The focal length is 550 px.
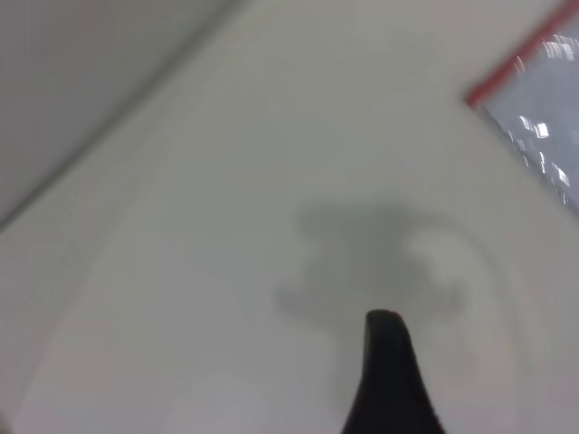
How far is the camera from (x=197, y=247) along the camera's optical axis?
52.9cm

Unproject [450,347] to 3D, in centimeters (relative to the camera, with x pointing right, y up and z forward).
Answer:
(13.7, -11.0, 49.4)

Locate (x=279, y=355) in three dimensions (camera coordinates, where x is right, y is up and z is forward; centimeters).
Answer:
(-1.5, -12.4, 51.8)

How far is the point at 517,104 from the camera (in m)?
0.482

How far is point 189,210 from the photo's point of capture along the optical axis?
1.739ft

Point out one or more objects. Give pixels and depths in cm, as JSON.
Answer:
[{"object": "bag", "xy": [544, 136], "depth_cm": 47.9}]

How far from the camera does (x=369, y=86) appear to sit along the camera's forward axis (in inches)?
19.79

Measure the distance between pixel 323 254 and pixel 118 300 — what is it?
8.10 inches

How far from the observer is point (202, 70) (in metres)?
0.529

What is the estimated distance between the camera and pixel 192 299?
1.740 feet

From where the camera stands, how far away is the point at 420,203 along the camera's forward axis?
1.629ft

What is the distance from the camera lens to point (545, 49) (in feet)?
1.575

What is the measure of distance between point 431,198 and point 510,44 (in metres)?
0.149

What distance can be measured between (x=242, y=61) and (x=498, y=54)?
0.752 feet

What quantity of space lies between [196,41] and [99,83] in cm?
10.3
